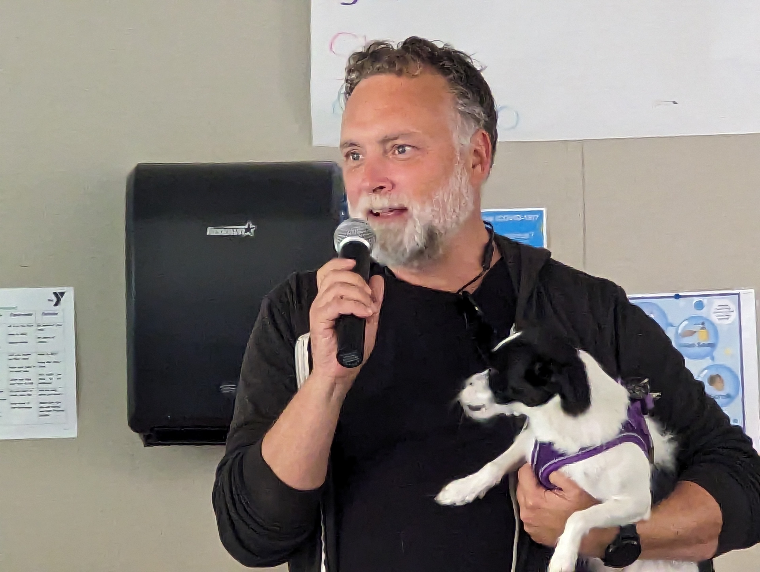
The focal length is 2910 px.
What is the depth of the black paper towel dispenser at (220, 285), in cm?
389.9
